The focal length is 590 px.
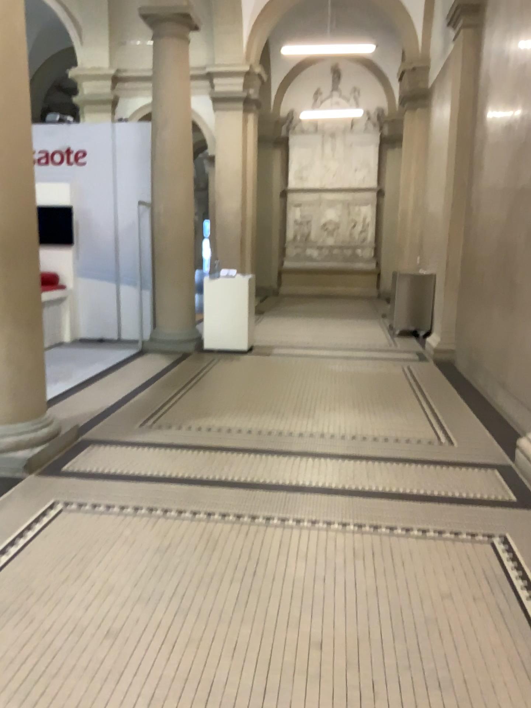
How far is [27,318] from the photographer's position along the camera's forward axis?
3.78 m

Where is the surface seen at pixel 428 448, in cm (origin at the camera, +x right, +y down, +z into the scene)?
(117, 73, 425)

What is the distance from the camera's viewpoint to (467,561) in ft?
9.01

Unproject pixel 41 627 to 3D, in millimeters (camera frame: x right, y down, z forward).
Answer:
(-841, 1062, 2240)

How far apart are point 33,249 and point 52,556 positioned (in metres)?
1.95

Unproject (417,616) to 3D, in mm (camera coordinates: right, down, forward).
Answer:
(607, 1072, 2354)

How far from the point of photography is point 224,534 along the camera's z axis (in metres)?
3.00

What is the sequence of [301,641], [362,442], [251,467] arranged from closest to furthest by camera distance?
[301,641] → [251,467] → [362,442]

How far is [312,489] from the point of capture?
11.7 feet

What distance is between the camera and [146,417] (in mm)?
4883

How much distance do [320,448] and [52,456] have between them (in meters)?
1.85

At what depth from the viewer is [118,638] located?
2.19m

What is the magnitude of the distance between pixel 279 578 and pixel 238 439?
186 cm

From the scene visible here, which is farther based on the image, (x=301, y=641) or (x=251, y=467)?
(x=251, y=467)

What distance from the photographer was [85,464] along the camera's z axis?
3.87 metres

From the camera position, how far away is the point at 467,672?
6.73ft

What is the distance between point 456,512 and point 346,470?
806mm

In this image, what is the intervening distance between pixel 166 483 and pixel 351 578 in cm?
140

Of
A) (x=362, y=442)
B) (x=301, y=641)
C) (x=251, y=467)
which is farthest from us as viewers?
(x=362, y=442)

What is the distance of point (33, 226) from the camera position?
3.76 metres

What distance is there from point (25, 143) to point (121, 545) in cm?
250
